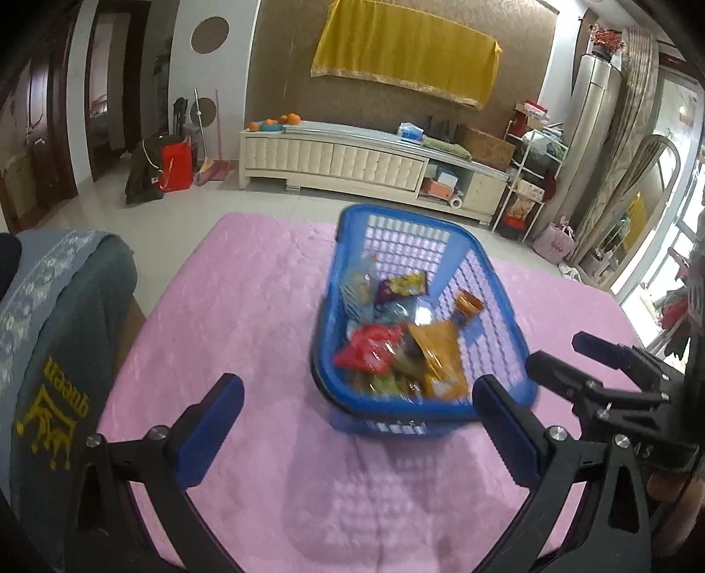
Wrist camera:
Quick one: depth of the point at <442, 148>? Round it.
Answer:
1.3 m
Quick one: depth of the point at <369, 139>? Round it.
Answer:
1.3 m
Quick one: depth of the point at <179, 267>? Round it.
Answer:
0.9 m
